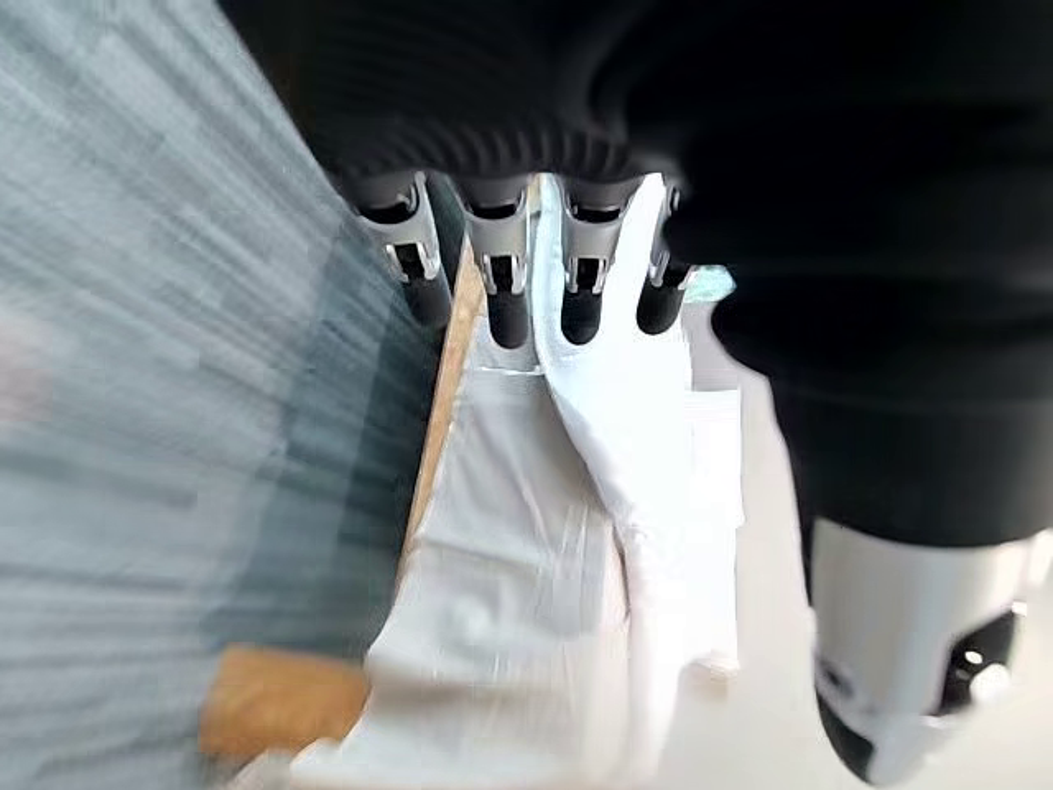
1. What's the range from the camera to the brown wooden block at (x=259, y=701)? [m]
Approx. 0.638m
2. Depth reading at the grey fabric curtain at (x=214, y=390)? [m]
Approx. 0.668m
